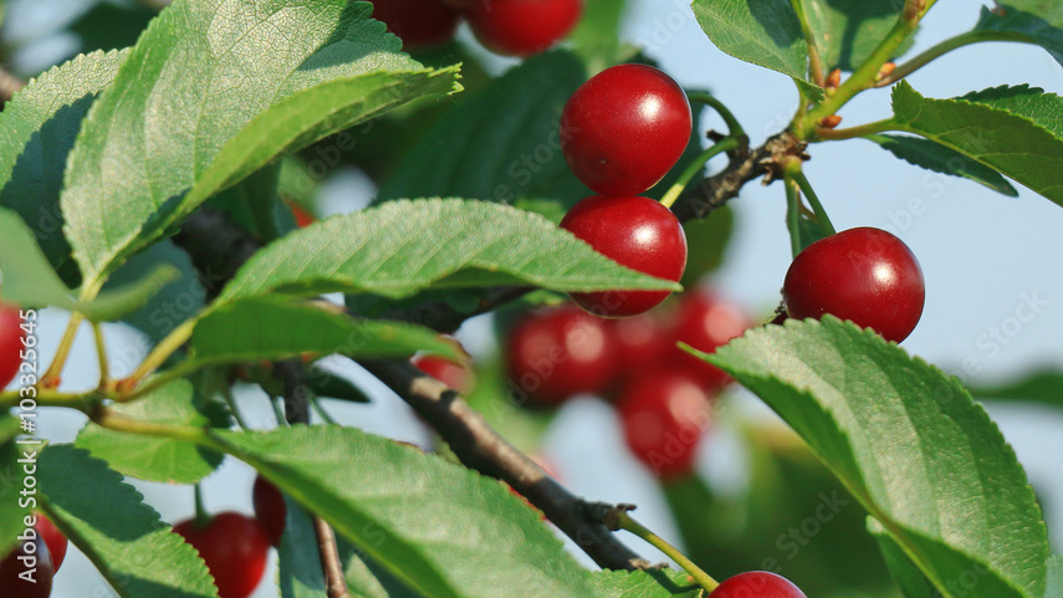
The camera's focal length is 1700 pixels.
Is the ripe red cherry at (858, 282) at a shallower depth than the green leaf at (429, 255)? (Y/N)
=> N
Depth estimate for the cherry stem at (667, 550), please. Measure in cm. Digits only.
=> 22.7
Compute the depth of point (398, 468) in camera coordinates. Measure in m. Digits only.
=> 0.185
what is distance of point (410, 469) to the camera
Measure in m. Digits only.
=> 0.186
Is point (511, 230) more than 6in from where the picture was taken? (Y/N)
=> Y
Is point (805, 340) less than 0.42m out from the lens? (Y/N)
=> Y
